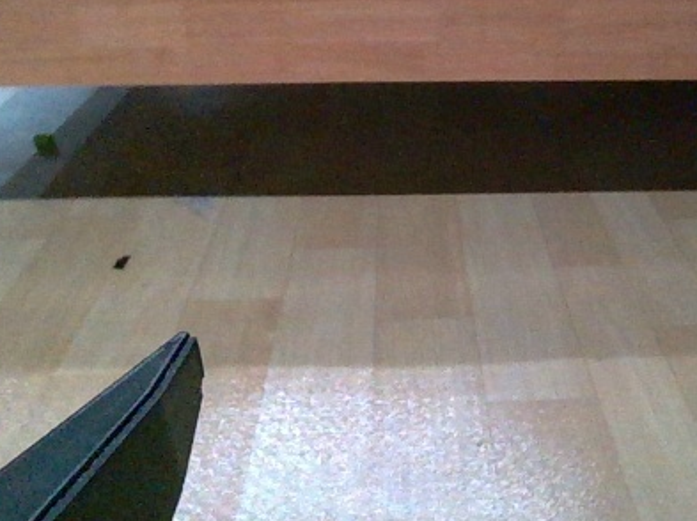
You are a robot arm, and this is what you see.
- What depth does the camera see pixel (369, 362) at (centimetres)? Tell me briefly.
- 89.7 centimeters.
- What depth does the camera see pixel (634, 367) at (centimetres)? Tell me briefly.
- 84.8 centimeters.
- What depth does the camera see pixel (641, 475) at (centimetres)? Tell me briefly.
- 71.7 centimeters.
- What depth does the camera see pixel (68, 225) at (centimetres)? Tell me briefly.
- 117.6 centimeters.
